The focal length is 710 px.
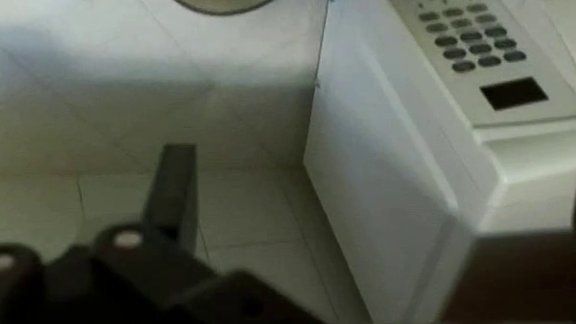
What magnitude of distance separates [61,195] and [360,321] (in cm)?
29.6

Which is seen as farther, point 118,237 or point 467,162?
point 467,162

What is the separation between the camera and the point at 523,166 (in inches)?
15.71

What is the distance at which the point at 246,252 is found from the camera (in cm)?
67.9

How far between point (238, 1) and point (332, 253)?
1.094 ft

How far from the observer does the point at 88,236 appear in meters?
0.623

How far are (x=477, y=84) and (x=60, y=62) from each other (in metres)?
0.326

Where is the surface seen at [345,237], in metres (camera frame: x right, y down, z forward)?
(0.052, 0.068, 0.660)

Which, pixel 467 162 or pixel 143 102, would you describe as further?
pixel 143 102

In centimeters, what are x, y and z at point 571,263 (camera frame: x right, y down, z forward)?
(19.2, 6.8, 50.1)

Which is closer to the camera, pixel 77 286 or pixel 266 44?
pixel 77 286

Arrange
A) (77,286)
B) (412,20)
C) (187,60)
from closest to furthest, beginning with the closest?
(77,286) → (412,20) → (187,60)

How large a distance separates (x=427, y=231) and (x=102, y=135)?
313 millimetres

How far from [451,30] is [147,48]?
9.88 inches

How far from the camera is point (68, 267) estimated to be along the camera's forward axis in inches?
4.57

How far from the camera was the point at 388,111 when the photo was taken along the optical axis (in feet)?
1.698

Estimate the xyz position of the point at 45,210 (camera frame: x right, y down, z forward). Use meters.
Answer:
(-0.218, 0.043, 0.634)

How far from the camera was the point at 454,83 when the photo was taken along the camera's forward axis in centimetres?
43.6

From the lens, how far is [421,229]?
0.495 metres

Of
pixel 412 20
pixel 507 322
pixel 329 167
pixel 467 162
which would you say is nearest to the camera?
pixel 467 162

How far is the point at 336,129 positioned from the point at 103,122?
20.9 cm

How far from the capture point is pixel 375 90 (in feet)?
1.743

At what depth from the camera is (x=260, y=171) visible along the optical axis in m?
0.756
